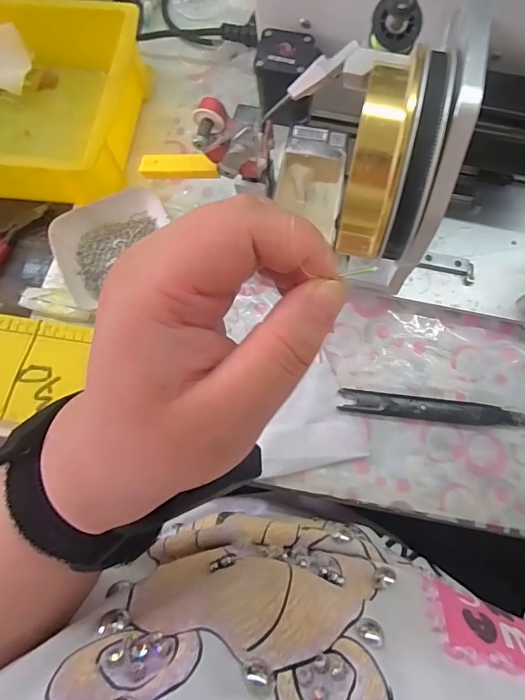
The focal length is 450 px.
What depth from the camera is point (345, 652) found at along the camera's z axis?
211 millimetres

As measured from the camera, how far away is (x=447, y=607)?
23.5 cm

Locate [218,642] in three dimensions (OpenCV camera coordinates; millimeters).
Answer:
(-16, 123, 213)

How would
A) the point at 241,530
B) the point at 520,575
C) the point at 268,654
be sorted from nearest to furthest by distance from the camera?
the point at 268,654 → the point at 241,530 → the point at 520,575

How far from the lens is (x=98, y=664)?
0.205 meters

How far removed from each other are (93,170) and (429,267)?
284mm

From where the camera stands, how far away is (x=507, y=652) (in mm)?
207

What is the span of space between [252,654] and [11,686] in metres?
0.093

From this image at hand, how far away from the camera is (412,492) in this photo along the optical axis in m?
0.344

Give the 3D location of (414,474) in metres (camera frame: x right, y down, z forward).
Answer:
(0.119, 0.093, 0.346)

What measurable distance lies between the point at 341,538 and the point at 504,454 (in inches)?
5.88

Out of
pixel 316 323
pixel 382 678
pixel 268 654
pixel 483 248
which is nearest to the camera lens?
pixel 316 323

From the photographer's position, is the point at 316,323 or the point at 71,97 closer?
the point at 316,323

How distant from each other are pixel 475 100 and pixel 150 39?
0.415 metres

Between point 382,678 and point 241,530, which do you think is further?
point 241,530

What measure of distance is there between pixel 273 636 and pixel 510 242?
33.6 cm

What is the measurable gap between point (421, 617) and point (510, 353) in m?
0.225

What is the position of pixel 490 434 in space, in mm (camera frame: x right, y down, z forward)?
(185, 66, 351)

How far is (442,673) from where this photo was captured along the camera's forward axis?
198 millimetres

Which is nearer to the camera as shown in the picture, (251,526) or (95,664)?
(95,664)

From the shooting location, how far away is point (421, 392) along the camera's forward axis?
36.2 centimetres

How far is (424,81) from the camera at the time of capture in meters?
0.192

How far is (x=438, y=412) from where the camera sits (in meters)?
0.351
